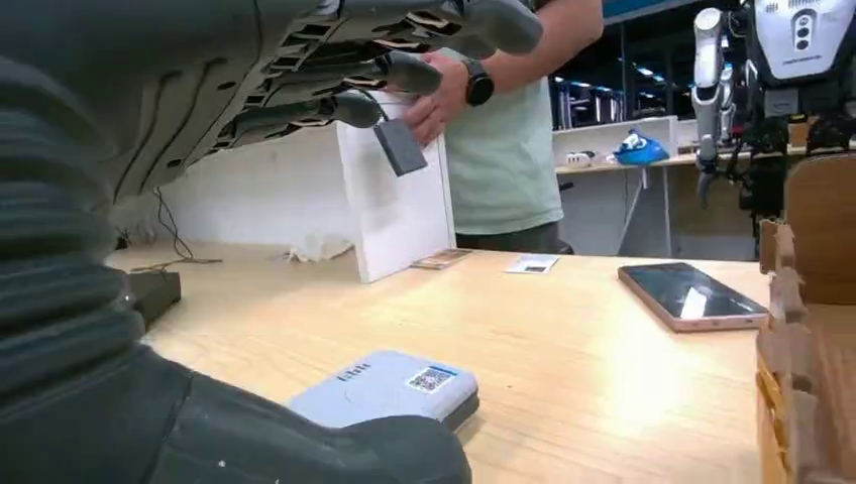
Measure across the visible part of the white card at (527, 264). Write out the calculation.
Actual size ≈ 5.3 cm
Edge pixels: (512, 264), (553, 264)
Size in the image = 553 - 512 = 41 px
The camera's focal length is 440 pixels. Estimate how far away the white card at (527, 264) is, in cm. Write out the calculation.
Depth = focal length × actual size / size in the image = 440 × 5.3 / 41 = 56.9 cm
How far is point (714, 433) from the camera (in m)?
0.22
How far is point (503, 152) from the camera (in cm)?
74.1
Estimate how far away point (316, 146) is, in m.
0.85
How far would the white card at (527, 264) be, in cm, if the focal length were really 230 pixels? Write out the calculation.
Depth = focal length × actual size / size in the image = 230 × 5.3 / 41 = 29.7 cm
